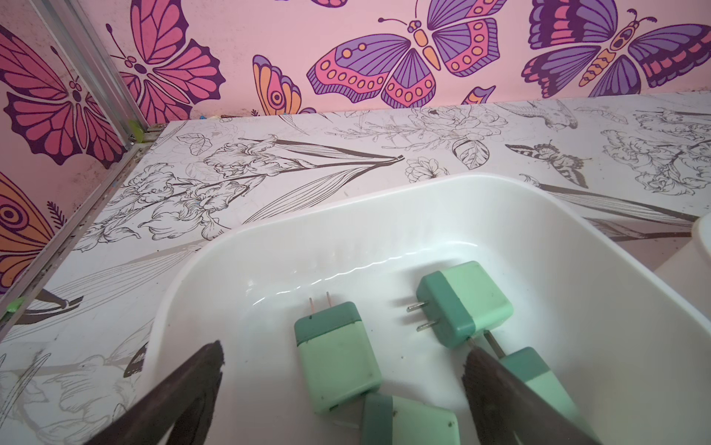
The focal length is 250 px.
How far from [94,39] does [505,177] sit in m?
0.540

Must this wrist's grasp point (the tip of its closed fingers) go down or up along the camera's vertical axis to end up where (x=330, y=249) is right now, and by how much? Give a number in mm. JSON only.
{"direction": "up", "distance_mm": 28}

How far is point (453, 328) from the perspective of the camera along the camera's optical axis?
154 mm

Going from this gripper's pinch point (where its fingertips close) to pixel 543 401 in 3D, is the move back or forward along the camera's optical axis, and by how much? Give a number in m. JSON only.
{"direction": "back", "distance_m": 0.028}

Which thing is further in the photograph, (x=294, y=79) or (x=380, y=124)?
(x=294, y=79)

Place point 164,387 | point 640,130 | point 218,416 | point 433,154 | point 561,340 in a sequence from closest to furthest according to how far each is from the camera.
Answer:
point 164,387
point 218,416
point 561,340
point 433,154
point 640,130

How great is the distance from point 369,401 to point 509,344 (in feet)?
0.355

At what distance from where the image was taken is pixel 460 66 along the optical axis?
40.8cm

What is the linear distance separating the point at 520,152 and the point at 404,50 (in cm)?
21.9

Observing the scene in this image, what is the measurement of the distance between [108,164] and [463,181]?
1.662ft

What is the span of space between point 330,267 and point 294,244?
3.8 centimetres

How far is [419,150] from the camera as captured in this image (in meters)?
0.327

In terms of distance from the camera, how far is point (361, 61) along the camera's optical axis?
15.26 inches

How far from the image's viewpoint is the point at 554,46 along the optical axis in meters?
0.401

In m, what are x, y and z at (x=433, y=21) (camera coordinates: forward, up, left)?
(0.363, 0.268, -0.131)

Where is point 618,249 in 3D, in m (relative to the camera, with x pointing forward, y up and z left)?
(0.141, -0.016, -0.156)

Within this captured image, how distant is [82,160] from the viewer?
0.350 m

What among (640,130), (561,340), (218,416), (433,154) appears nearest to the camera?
(218,416)

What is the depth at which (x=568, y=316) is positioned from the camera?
0.534 feet

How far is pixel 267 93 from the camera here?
0.413 m

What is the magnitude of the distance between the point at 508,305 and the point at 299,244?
0.469 feet

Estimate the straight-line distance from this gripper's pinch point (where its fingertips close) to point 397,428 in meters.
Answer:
0.056

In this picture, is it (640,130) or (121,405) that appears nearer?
(121,405)

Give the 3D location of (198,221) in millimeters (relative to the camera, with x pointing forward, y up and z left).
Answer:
(252, -3, 147)

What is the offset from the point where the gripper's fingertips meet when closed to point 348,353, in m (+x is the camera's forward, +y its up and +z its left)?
(0.047, -0.022, -0.002)

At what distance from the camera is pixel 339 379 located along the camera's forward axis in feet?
0.443
